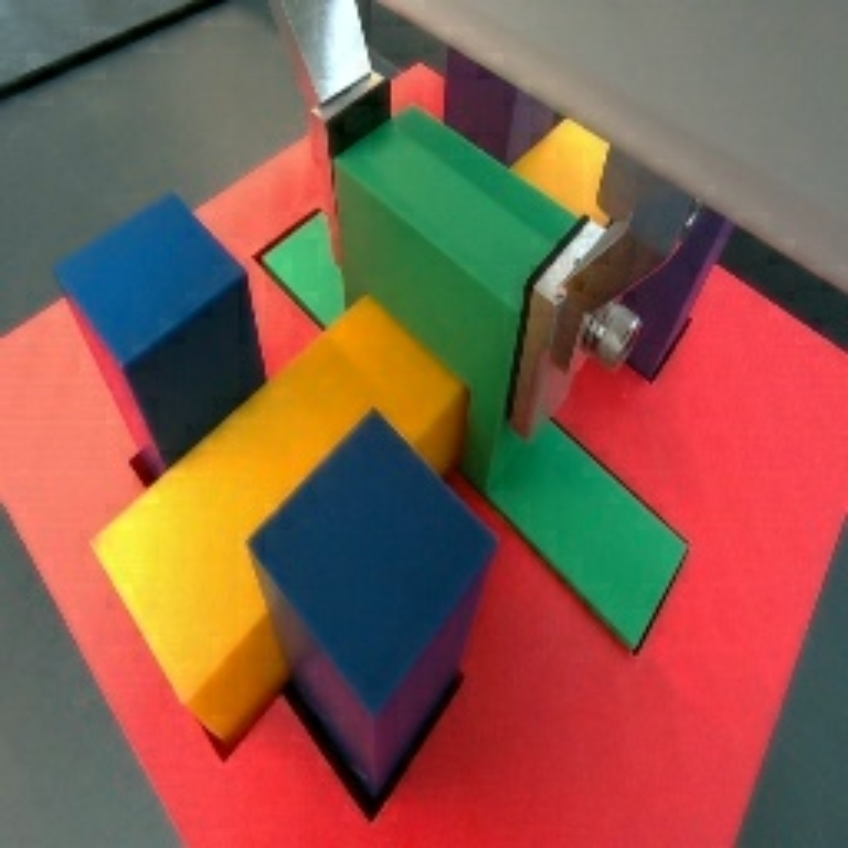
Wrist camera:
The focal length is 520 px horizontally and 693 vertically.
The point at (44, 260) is 0.000 m above the table.
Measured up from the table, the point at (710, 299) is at 0.055 m.
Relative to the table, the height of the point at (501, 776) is 0.055 m.
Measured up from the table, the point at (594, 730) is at 0.055 m.
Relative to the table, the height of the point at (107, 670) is 0.054 m.
